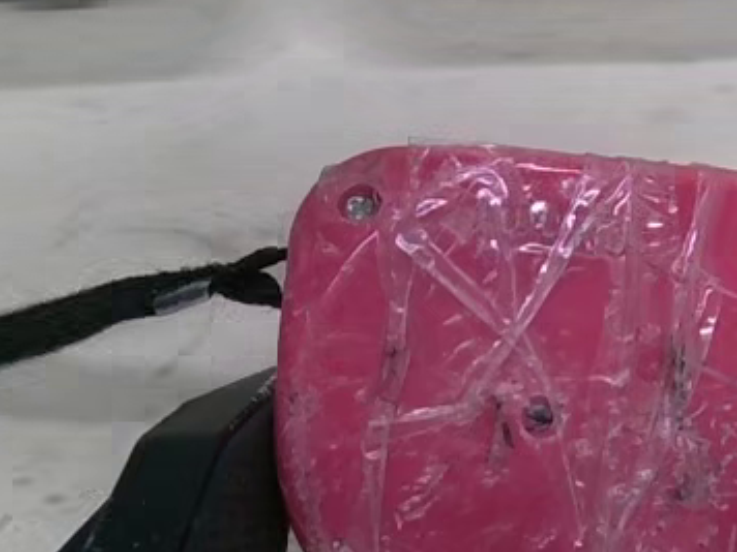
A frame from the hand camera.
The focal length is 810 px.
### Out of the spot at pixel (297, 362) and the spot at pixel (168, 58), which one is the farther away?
The spot at pixel (168, 58) is further.

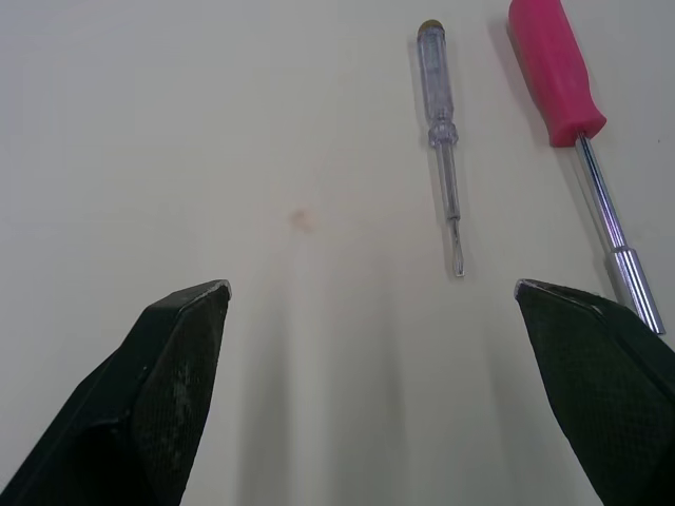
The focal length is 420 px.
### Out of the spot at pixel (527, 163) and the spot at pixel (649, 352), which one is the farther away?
The spot at pixel (527, 163) is further.

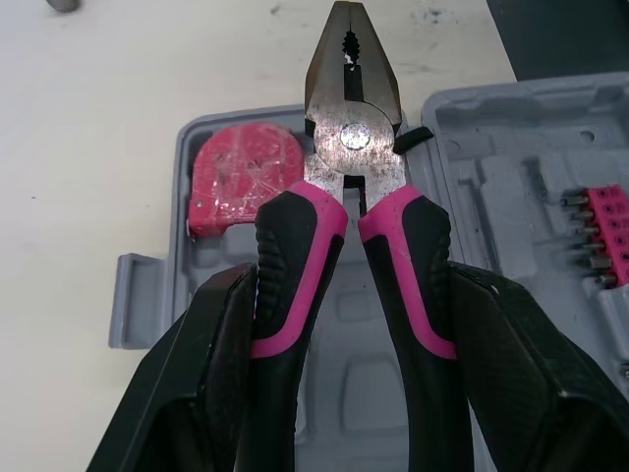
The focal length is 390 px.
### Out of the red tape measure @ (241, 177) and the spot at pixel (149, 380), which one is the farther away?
The red tape measure @ (241, 177) is further.

